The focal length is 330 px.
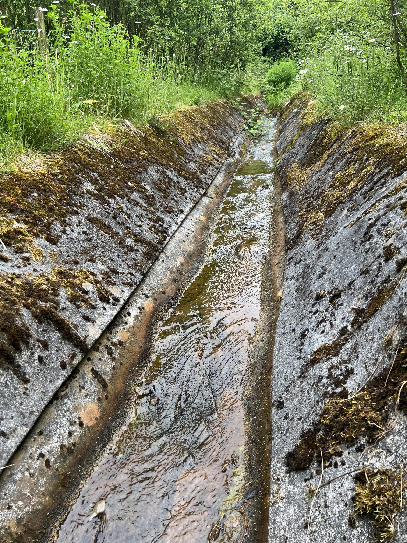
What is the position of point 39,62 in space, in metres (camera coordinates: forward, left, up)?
(3.63, 1.79, 2.29)

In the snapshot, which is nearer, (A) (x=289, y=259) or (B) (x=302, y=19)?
(A) (x=289, y=259)

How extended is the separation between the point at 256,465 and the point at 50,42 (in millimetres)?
7432

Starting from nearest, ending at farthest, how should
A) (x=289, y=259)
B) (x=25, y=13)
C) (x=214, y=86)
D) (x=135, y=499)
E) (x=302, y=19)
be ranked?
(x=135, y=499) → (x=289, y=259) → (x=25, y=13) → (x=214, y=86) → (x=302, y=19)

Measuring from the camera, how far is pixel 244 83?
13.7 m

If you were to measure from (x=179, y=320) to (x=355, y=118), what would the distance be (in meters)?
3.58

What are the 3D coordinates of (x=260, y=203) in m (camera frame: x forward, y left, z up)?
(6.38, -1.09, 1.31)

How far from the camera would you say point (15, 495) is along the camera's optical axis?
185 centimetres

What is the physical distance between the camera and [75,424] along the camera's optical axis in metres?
2.29

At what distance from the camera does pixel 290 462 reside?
2.01 m

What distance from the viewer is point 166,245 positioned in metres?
4.16

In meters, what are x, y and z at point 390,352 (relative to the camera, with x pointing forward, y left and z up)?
(1.79, -1.01, -0.44)

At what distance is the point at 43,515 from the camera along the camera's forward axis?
76.4 inches

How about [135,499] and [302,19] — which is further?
[302,19]

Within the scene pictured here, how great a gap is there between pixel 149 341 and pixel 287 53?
23949 mm

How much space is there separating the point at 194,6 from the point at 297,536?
449 inches

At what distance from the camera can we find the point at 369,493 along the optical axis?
148 centimetres

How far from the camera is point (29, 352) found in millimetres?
2252

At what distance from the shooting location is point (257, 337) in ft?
11.0

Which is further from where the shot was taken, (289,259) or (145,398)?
(289,259)

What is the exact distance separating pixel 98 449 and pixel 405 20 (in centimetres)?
536

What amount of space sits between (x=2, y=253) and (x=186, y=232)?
2596 mm

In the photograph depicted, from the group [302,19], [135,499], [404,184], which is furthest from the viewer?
[302,19]
